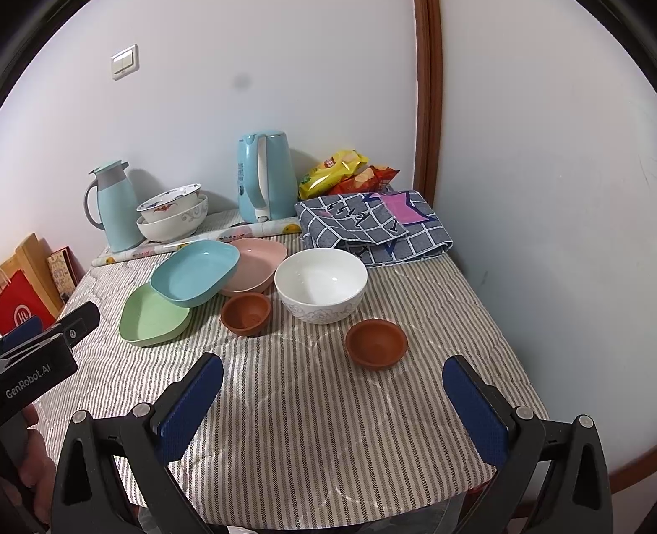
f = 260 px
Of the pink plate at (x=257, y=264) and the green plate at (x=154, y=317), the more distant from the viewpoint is the pink plate.
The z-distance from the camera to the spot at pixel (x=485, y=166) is 44.7 centimeters.
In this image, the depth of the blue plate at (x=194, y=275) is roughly 38.9 centimeters.
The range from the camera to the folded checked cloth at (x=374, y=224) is 48.5 centimeters.
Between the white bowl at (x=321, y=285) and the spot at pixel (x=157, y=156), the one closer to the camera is the white bowl at (x=321, y=285).
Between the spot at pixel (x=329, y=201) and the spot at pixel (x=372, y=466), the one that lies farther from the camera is the spot at pixel (x=329, y=201).
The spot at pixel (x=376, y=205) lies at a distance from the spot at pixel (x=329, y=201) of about 9.4 centimeters.
